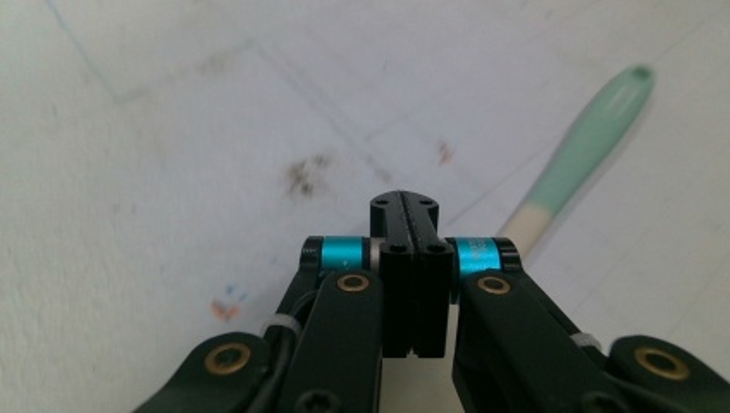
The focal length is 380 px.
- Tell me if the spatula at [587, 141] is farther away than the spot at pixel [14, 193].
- Yep
